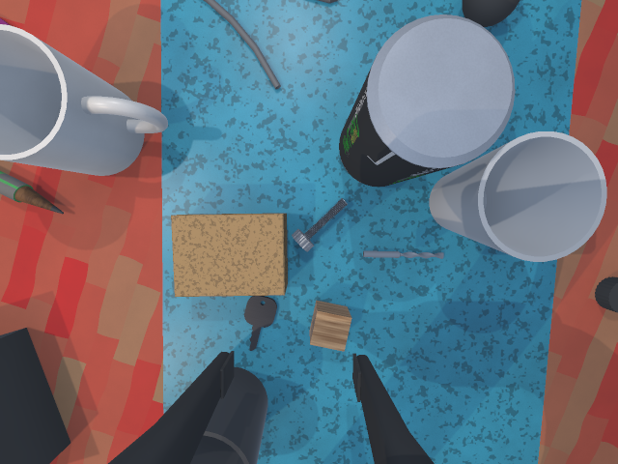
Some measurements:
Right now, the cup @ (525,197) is 196 millimetres from the gripper tips.
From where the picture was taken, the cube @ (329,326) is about 233 millimetres away.
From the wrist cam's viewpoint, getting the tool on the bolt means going up.
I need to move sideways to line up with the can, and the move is 61 millimetres right.
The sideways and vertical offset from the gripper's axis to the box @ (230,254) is 50 millimetres left and 51 millimetres up.
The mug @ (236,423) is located 80 millimetres from the end effector's fingertips.
